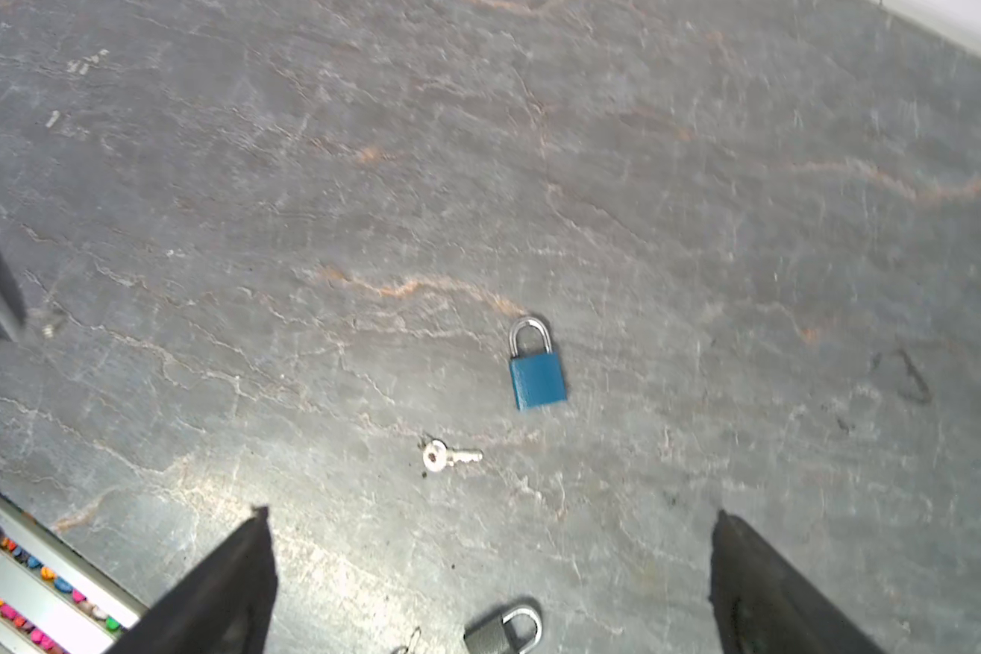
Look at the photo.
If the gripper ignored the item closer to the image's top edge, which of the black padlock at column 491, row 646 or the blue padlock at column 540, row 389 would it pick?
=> The black padlock
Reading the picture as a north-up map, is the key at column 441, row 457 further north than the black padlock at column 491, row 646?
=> Yes
